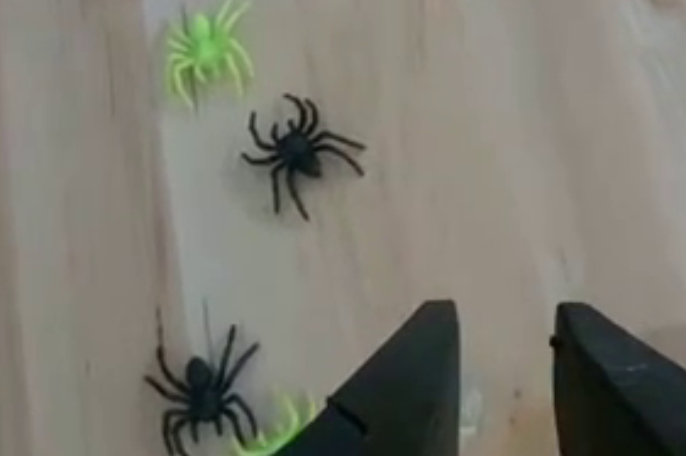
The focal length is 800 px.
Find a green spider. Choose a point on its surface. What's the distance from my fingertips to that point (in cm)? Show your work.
Where the fingertips would meet: pixel (522, 349), depth ≈ 10.9 cm
Green spider: pixel (203, 54), depth ≈ 22.5 cm
Forward = object depth - fingertip depth = 22.5 - 10.9 = 11.6 cm
Right of the fingertips ≈ -7.9 cm
Down from the fingertips ≈ -6.4 cm
Distance = √(forward² + right² + down²) = √(11.6² + (-7.9)² + (-6.4)²) = 15.4 cm
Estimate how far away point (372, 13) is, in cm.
22.5
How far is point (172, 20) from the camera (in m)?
0.229
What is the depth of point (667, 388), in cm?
7.9
